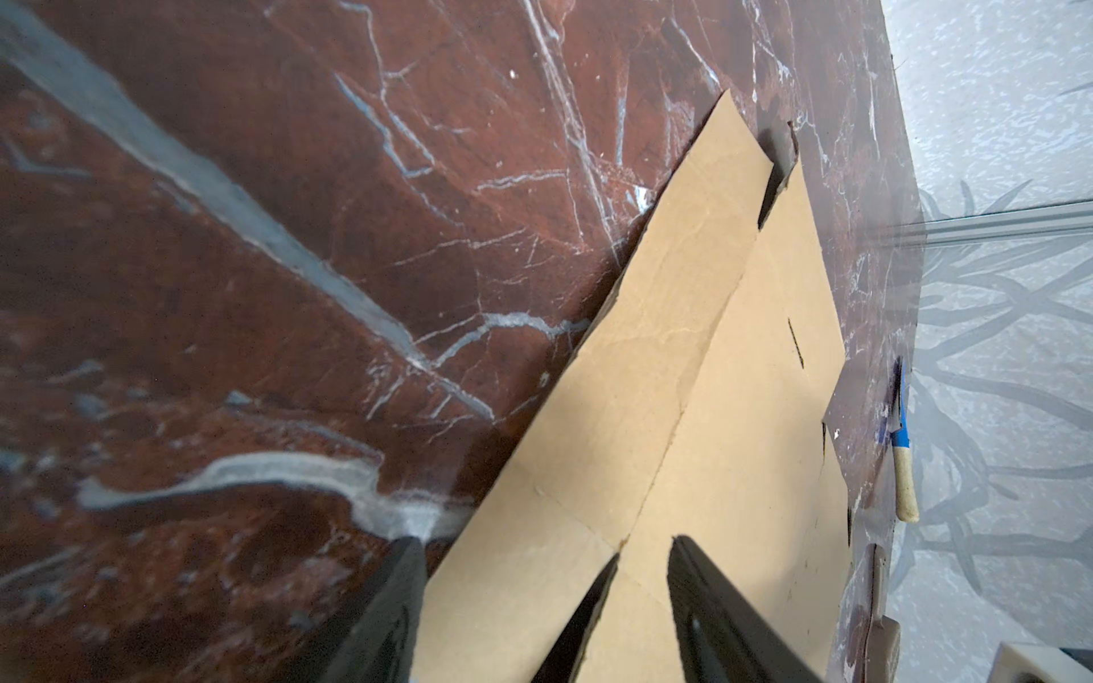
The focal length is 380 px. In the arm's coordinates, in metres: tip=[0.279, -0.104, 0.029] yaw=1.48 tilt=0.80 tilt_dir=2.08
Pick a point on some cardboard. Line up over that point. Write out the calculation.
Cardboard: at (677, 437)
Spot straight below the gripper: (500, 531)
Gap right in the image ~ 0.082 m
Gap up in the image ~ 0.011 m
Image right, in the arm's axes = (cos(yaw), sin(yaw)) = (cos(1.48), sin(1.48)) = (0.091, 0.996)
Image up, in the arm's axes = (-sin(yaw), cos(yaw)) = (-0.996, 0.091)
Move = gap right * image right + gap up * image up = 0.082 * (0.091, 0.996) + 0.011 * (-0.996, 0.091) = (-0.003, 0.083) m
Target = tip + move = (0.279, -0.104) + (-0.003, 0.083) = (0.276, -0.021) m
Length of the move = sqrt((-0.003)**2 + 0.083**2) = 0.083 m
Already lined up (within 0.02 m)? 0.083 >= 0.02, so no
